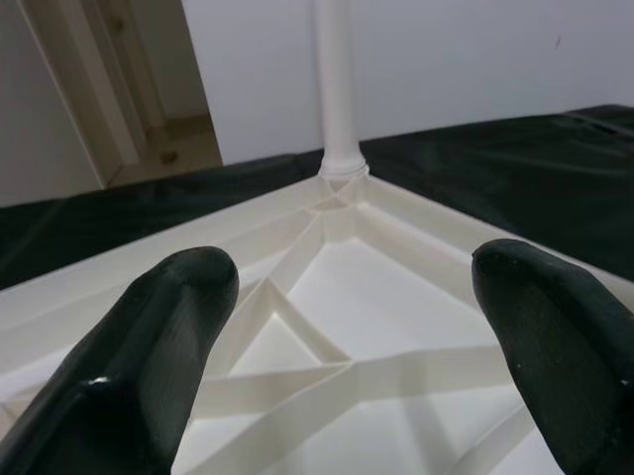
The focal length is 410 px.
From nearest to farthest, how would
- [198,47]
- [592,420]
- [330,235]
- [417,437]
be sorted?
[592,420], [417,437], [330,235], [198,47]

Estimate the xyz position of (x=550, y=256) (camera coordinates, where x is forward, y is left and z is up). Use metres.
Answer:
(0.081, -0.047, -0.004)

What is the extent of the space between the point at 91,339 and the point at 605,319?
0.263ft

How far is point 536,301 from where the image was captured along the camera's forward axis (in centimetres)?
7.6

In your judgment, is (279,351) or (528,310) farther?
(279,351)

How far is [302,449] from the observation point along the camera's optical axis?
0.205 metres

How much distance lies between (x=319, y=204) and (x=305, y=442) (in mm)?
227

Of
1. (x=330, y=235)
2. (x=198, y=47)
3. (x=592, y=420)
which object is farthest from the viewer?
(x=198, y=47)

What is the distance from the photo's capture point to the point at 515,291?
8.3 centimetres

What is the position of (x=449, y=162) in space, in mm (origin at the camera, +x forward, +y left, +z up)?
(595, -191, 109)

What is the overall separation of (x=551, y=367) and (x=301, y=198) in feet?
1.059

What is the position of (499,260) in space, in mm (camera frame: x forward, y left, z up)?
(88, -39, -5)

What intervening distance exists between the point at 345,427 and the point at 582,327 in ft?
0.576

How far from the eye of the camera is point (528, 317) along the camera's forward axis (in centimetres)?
7.8

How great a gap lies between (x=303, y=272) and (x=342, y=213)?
0.253 feet

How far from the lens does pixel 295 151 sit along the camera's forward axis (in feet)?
2.151

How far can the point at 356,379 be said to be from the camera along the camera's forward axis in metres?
0.236

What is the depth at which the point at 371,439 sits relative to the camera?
0.207 m

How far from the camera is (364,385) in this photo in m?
0.233

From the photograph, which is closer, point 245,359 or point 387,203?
point 245,359

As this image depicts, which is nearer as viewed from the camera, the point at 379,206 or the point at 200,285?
the point at 200,285

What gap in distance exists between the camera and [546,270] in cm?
7.6

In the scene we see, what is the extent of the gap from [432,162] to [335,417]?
0.454m
